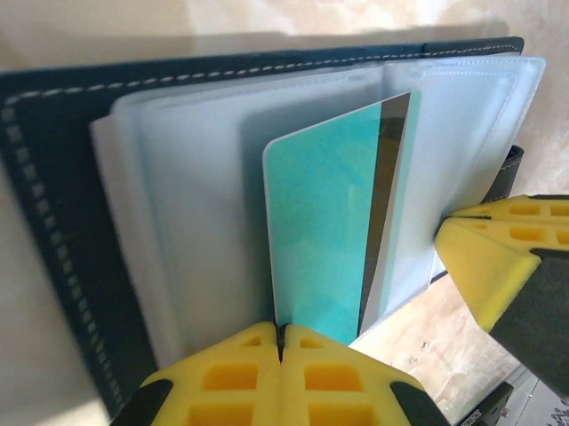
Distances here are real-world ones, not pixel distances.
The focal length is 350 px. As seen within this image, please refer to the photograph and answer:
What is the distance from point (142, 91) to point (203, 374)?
54 millimetres

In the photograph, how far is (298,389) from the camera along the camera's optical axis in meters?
0.06

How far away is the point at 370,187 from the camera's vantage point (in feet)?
0.31

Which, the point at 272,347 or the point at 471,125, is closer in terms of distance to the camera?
the point at 272,347

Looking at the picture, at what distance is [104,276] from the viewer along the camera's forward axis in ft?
0.23

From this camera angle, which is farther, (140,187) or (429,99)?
(429,99)

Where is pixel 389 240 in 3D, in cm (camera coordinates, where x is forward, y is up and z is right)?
(11.6, -0.8, 3.7)

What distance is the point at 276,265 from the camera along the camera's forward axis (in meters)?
0.08

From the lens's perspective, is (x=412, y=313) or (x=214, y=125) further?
(x=412, y=313)

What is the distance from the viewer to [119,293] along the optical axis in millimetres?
73

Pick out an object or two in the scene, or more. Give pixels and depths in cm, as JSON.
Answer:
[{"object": "teal plastic credit card", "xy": [324, 230], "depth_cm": 8.9}]

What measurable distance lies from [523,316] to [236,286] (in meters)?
0.10

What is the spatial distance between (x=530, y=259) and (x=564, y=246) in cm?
1.3

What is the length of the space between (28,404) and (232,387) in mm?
43

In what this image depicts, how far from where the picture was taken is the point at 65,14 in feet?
0.18

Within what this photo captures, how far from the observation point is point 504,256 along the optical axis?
11.2cm

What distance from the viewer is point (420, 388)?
63 millimetres

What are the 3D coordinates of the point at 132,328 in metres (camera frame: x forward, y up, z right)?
(0.078, -0.025, -0.033)
